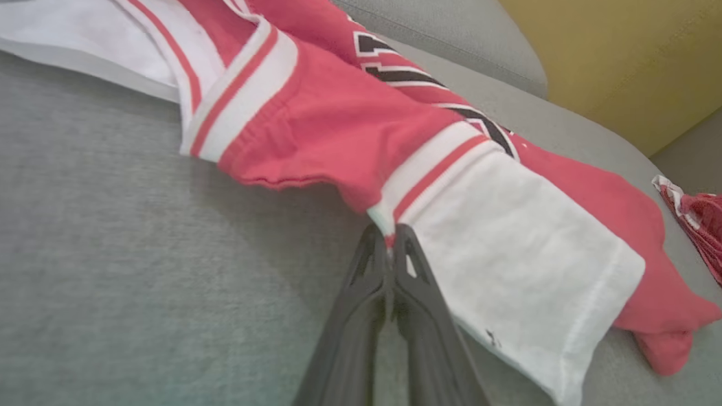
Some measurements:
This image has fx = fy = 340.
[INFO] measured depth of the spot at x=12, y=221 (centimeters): 10
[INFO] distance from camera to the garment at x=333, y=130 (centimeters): 13
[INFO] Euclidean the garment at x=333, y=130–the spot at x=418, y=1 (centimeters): 45
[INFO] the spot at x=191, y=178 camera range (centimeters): 13
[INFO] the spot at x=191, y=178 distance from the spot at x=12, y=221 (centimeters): 5
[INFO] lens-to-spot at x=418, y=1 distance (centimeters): 48
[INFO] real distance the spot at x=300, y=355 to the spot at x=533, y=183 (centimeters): 11
